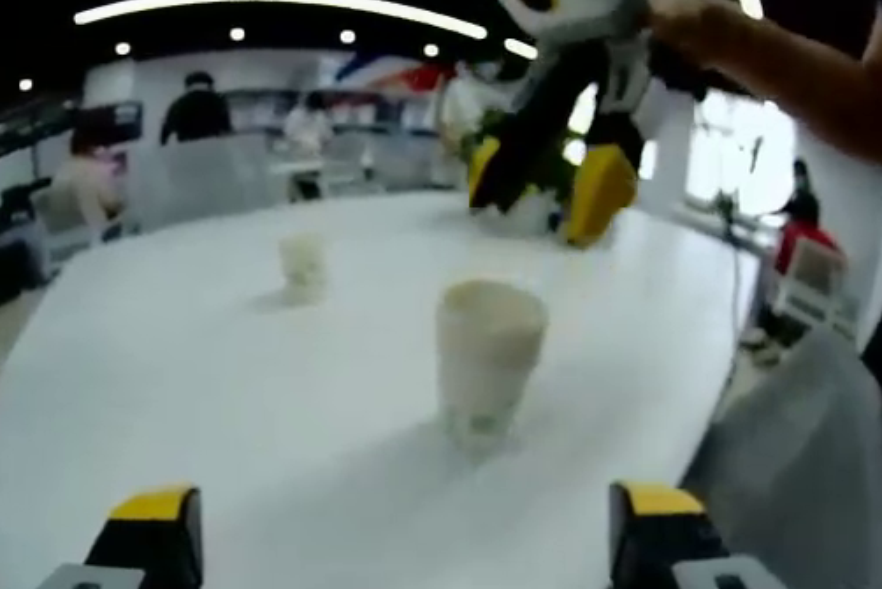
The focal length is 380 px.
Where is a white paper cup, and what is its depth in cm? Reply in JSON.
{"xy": [475, 354], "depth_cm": 21.4}
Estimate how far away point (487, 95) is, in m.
1.431
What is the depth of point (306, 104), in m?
4.437
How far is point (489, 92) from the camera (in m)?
1.429
